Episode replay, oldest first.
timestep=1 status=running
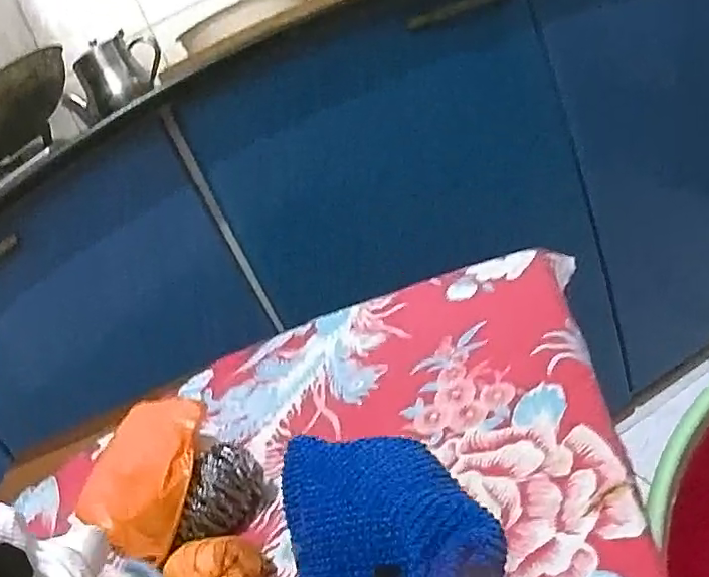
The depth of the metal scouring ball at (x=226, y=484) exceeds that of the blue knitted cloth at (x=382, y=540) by 0.188m.
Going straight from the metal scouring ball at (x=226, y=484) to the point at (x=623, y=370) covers 0.827m.
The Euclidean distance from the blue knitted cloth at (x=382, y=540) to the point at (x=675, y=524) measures 0.205m.
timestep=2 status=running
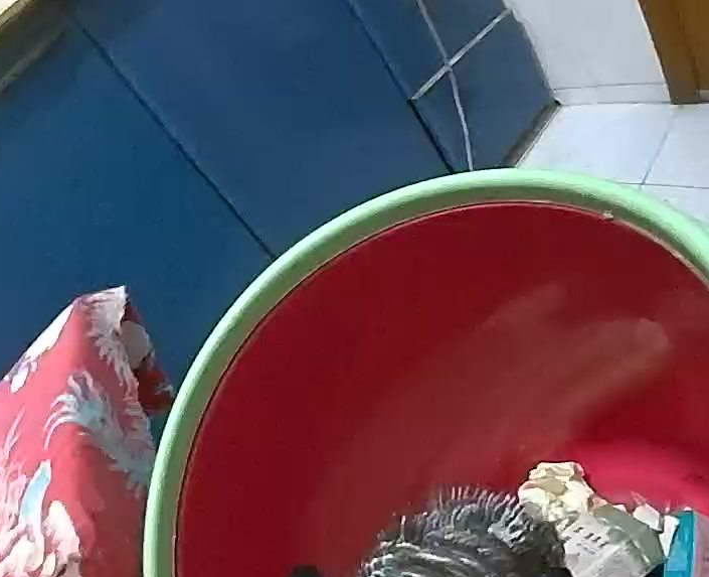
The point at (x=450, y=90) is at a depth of 1.121m.
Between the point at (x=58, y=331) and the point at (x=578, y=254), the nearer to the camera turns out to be the point at (x=578, y=254).
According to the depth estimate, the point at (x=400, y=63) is 1.044m from the camera.
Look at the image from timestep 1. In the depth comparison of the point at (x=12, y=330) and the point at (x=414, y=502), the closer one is the point at (x=414, y=502).
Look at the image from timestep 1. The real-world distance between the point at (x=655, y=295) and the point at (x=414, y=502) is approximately 0.946m.
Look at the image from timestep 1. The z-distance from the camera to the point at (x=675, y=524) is 0.252m.
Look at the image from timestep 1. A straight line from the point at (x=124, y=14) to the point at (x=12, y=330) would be 0.689m long.
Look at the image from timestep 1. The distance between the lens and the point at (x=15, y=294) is 0.645m.
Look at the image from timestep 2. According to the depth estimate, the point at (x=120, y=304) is 0.435m from the camera.
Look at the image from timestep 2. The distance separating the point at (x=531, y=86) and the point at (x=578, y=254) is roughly 1.179m.
